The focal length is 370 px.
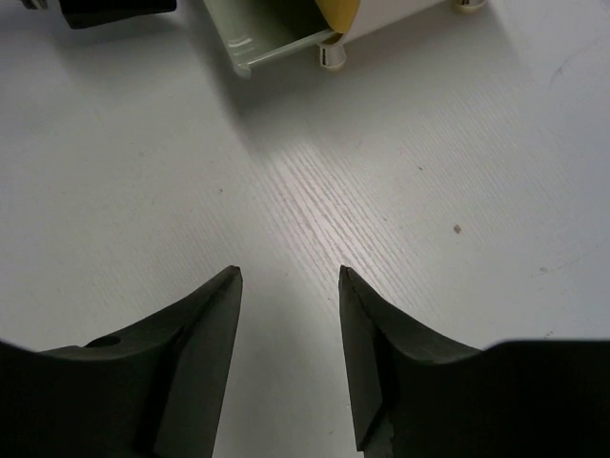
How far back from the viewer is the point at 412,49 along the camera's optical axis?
30.7 cm

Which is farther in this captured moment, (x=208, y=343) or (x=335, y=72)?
(x=335, y=72)

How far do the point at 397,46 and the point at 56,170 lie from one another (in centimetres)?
29.4

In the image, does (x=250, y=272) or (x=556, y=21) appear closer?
(x=250, y=272)

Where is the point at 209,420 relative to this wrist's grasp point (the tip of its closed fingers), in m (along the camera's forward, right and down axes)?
(-0.044, -0.021, 0.036)

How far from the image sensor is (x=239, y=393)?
276mm

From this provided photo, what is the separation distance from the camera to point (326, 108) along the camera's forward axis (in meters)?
0.301

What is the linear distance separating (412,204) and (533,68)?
157 millimetres

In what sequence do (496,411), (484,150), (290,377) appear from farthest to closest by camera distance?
(484,150) > (290,377) > (496,411)

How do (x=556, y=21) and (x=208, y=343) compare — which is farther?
(x=556, y=21)

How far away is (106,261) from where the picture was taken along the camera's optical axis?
0.285m

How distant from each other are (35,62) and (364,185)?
11.28 inches

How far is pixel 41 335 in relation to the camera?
27.9 centimetres

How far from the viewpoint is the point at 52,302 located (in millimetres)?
281

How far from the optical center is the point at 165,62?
11.94 inches

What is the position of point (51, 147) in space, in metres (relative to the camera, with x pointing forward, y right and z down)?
(0.295, -0.202, -0.070)

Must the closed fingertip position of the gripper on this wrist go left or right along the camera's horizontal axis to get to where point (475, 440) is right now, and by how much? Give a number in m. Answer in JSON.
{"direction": "right", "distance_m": 0.026}

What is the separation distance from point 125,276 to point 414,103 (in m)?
0.266

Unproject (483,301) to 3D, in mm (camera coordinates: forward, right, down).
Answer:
(286, 137, 52)

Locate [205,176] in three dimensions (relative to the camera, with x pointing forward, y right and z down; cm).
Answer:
(29.3, -7.9, -4.5)

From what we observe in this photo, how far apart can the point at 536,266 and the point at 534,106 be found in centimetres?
13.1

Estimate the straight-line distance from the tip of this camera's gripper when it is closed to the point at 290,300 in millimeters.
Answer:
138

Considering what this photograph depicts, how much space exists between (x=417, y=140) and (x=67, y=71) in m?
0.291

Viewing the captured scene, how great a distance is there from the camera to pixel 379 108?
0.988 feet

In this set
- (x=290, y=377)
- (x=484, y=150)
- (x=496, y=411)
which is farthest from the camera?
(x=484, y=150)

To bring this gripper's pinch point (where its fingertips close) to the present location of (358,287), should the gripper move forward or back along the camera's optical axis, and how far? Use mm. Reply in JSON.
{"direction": "back", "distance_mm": 28}

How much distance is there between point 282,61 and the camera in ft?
1.000
